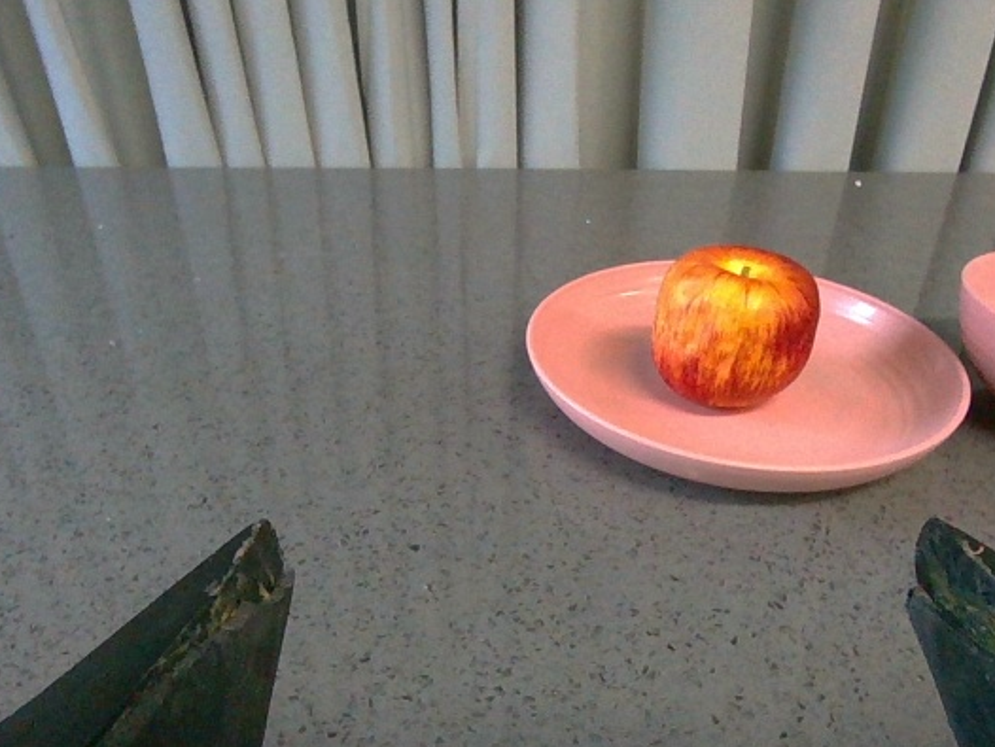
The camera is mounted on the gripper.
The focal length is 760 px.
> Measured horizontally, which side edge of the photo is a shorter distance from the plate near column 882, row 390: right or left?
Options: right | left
right
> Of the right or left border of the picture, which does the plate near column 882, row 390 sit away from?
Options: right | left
left
